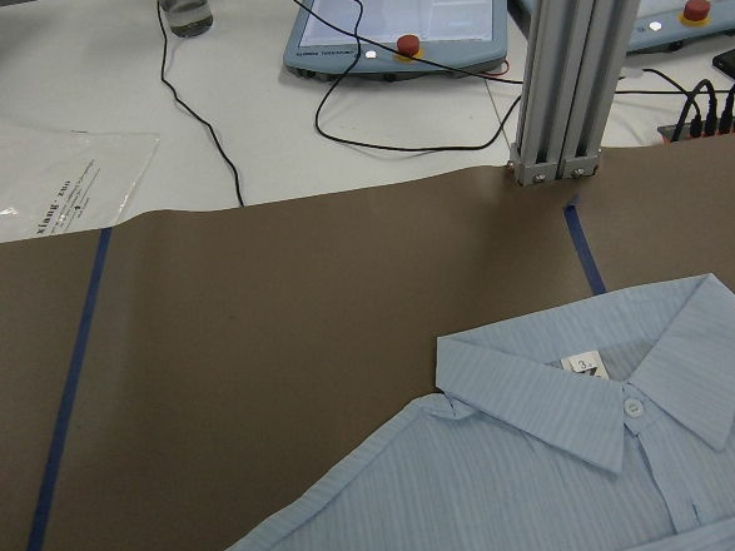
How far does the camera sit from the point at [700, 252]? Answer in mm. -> 439 millimetres.
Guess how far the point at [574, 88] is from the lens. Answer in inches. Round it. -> 16 inches.
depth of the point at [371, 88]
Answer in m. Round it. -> 0.77 metres.
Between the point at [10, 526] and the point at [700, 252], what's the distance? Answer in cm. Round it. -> 52 centimetres.
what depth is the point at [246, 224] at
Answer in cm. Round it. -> 51 centimetres.
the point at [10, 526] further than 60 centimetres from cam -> Nope.
